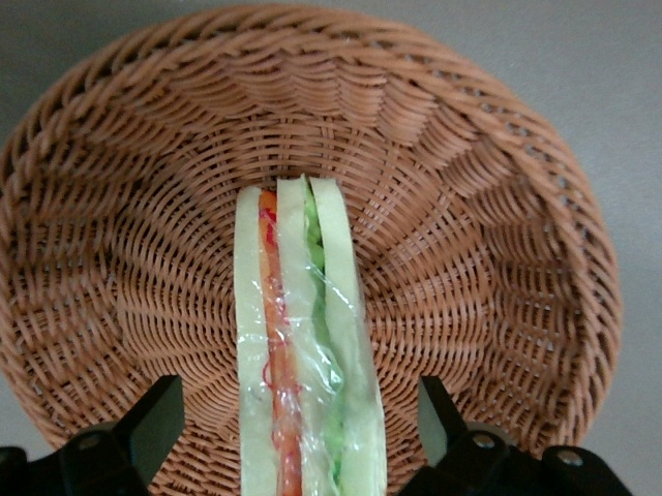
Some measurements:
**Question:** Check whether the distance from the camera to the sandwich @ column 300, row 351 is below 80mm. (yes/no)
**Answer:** no

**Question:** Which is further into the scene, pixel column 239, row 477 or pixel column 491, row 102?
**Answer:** pixel column 239, row 477

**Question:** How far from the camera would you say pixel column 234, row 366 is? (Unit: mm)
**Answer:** 238mm

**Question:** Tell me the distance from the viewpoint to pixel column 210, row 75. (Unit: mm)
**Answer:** 156mm

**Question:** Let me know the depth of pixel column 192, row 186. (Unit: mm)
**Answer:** 201mm

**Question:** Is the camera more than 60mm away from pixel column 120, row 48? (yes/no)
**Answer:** yes

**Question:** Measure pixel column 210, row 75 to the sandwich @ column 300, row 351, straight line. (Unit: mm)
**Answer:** 113mm

